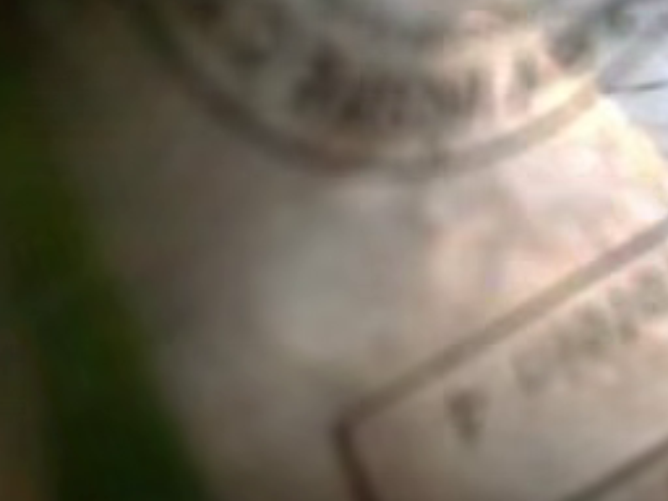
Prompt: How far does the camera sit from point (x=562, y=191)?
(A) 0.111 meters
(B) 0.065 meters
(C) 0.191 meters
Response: (B) 0.065 meters

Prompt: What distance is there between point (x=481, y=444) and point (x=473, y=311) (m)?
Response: 0.008 meters.

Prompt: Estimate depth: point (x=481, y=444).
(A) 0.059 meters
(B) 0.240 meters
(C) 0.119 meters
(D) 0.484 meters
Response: (A) 0.059 meters

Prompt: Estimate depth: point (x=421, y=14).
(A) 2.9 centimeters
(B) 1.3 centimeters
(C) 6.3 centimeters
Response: (C) 6.3 centimeters

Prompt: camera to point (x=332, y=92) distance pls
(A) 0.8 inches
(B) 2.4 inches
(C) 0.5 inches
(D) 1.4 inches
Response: (B) 2.4 inches

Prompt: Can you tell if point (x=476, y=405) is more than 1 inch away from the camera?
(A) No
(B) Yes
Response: (B) Yes

